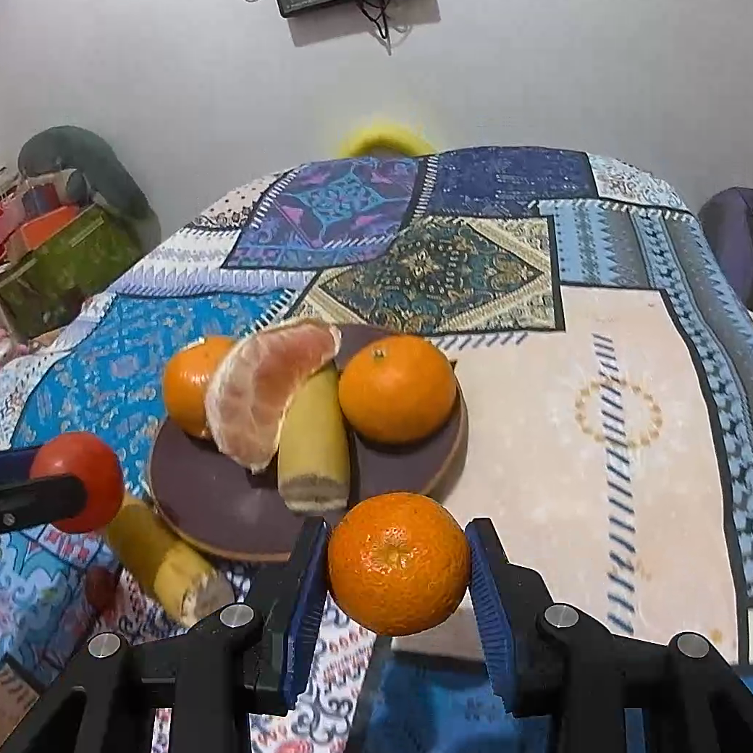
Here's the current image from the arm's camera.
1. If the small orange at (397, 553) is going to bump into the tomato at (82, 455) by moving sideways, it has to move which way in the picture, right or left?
left
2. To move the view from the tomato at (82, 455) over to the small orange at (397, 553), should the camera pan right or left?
right
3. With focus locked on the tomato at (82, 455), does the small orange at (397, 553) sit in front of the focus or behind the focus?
in front of the focus
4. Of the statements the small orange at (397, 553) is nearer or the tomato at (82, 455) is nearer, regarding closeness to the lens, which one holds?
the small orange is nearer
